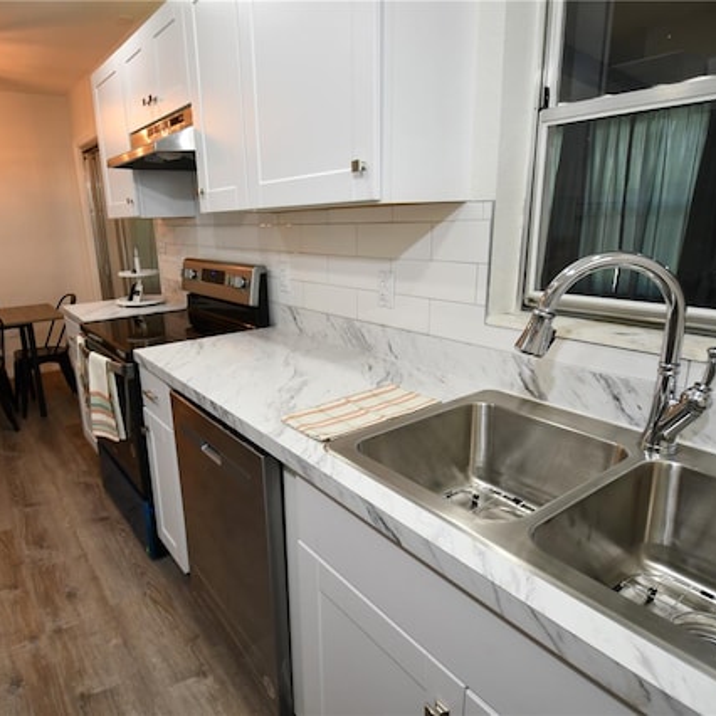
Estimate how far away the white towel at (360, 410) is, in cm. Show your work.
Opposite edges: (283, 420), (436, 400)
Real size ≈ 36.4 cm
Size in pixels = √((436 - 283)² + (420 - 400)²) = 154 px
Focal length ≈ 540 px
Distance = focal length · real size / size in pixels = 540 · 36.4 / 154 = 127.6 cm
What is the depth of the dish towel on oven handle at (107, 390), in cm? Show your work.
Opposite edges: (93, 351), (110, 440)
Real size ≈ 36.1 cm
Size in pixels = √((110 - 93)² + (440 - 351)²) = 91 px
Distance = focal length · real size / size in pixels = 540 · 36.1 / 91 = 214.2 cm
